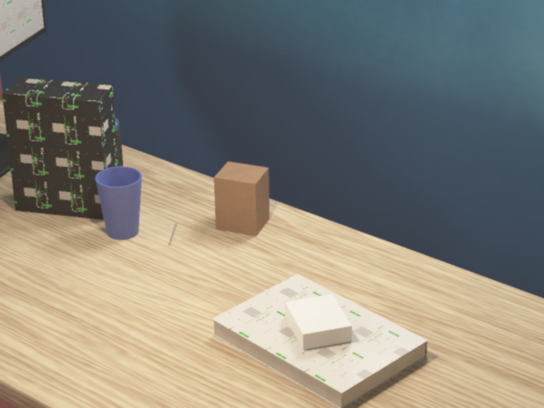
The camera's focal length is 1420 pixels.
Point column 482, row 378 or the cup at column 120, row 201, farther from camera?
the cup at column 120, row 201
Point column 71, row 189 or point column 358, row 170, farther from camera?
point column 358, row 170
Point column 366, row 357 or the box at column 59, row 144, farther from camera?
the box at column 59, row 144
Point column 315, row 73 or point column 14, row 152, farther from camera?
point column 315, row 73
